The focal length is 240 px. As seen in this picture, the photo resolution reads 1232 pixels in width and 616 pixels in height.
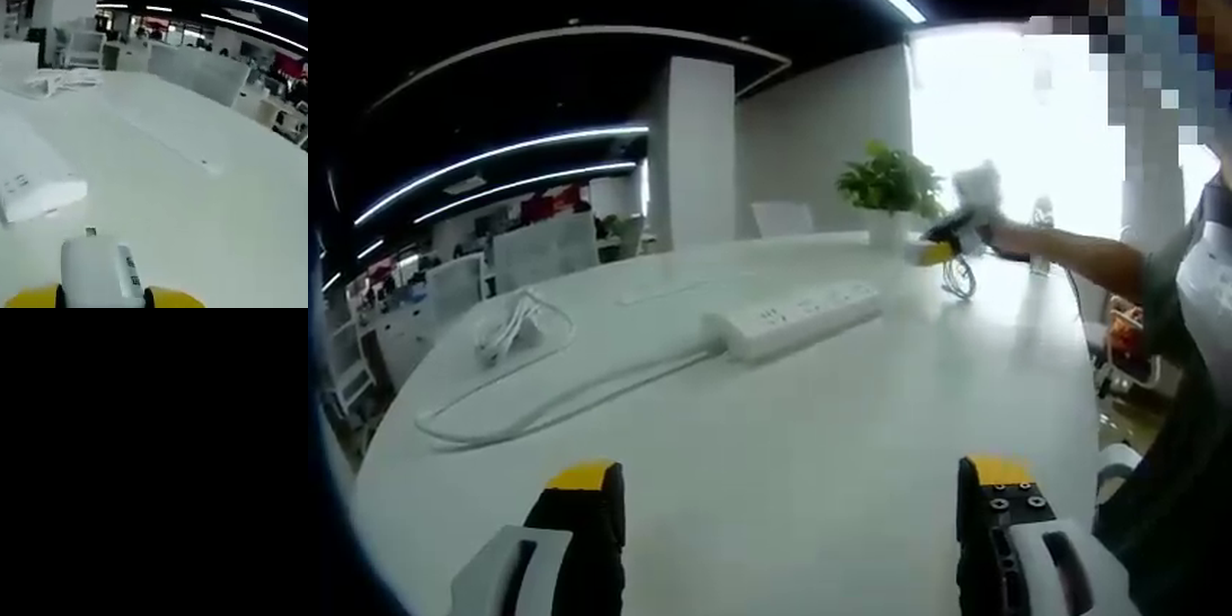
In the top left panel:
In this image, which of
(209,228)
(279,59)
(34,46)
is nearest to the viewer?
(209,228)

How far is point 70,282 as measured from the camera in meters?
0.089

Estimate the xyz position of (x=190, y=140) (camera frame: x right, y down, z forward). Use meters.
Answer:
(0.075, -0.029, 0.489)

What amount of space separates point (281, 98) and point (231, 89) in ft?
7.044

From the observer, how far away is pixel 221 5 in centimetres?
409.8

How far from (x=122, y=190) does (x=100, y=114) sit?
25.9 cm

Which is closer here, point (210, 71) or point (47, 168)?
point (47, 168)

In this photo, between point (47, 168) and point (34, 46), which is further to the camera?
point (34, 46)

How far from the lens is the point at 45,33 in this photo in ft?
11.560

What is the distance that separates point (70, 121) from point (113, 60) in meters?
2.957

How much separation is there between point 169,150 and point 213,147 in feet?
0.419

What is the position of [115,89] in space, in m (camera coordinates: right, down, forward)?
(-0.115, -0.205, 0.725)

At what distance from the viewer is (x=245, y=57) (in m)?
4.211

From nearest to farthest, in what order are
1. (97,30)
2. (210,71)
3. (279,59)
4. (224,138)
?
(224,138)
(210,71)
(97,30)
(279,59)

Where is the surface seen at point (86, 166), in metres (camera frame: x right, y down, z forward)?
(-0.090, 0.016, 0.306)

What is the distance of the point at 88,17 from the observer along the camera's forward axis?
3.476 metres

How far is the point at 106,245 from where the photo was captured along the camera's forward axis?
113 millimetres

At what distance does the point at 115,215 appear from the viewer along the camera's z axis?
238 millimetres

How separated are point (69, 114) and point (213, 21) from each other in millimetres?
4945

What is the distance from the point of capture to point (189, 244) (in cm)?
23.1

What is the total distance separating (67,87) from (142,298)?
2.045 ft

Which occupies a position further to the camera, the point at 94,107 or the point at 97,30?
the point at 97,30

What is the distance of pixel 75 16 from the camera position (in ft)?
12.109
